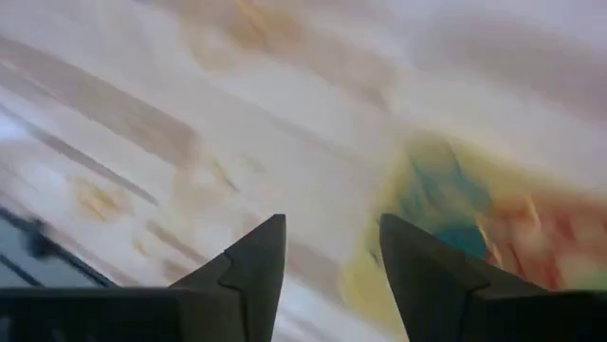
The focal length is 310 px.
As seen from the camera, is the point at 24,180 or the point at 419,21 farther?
the point at 24,180

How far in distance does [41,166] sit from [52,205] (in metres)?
0.050

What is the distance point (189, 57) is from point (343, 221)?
20.3cm

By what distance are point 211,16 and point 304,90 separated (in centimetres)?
10.6

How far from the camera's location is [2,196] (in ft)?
1.358

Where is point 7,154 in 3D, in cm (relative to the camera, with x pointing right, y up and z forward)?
(-38.2, 2.4, 39.2)

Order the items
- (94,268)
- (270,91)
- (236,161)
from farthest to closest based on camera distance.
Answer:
1. (94,268)
2. (236,161)
3. (270,91)

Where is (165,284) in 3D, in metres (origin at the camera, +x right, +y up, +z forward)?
(-0.162, -0.129, 0.355)

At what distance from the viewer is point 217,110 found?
0.281 meters

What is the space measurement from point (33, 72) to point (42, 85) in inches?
0.66

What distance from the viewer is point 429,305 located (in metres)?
0.073

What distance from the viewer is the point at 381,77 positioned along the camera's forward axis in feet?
0.758

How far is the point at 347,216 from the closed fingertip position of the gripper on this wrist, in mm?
157

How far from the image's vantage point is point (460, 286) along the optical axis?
61 millimetres

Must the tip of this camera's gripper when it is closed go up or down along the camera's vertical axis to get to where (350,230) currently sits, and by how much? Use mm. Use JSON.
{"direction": "down", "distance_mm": 31}

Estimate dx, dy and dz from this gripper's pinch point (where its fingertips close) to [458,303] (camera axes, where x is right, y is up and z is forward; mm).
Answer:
(21, -8, -48)

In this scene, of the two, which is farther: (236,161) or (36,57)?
(36,57)

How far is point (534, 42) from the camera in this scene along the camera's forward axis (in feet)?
0.647

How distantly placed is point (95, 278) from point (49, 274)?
0.086 m

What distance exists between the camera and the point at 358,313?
281 millimetres

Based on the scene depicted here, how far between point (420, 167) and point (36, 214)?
1.551ft

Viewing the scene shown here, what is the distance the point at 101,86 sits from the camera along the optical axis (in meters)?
0.318

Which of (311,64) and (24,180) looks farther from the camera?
(24,180)

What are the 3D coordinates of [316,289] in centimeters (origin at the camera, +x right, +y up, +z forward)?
(1.1, -10.9, 28.8)

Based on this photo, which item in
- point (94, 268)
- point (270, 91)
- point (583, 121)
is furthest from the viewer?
point (94, 268)

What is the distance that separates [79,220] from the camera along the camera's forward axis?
0.374 meters

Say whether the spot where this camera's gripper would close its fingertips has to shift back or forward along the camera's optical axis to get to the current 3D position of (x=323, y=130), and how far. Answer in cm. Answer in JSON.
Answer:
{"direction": "forward", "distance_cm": 14.5}
